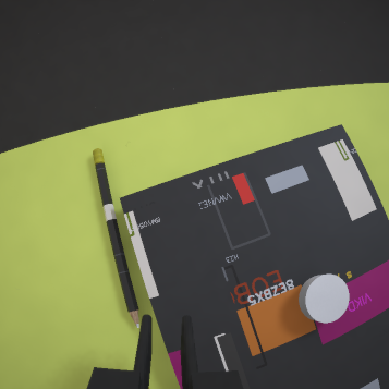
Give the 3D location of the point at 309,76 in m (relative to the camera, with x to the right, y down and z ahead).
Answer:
(0.445, -0.449, 1.012)

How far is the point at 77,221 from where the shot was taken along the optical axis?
0.609 feet

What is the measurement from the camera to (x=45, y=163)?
0.200 m

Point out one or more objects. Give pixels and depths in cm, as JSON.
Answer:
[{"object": "cap", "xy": [323, 298], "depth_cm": 14.1}, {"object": "book", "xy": [254, 322], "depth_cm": 15.0}, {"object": "pencil", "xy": [116, 237], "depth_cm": 17.5}]

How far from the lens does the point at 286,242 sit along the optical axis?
0.536ft

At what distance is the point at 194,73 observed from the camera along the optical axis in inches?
40.40

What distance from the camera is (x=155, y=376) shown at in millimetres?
154

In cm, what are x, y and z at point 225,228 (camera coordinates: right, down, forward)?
(1.7, 1.9, 16.7)

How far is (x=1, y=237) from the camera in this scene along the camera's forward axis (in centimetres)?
18.4

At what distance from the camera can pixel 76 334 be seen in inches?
6.40

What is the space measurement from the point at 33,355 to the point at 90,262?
8.1 cm

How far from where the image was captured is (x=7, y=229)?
0.608ft
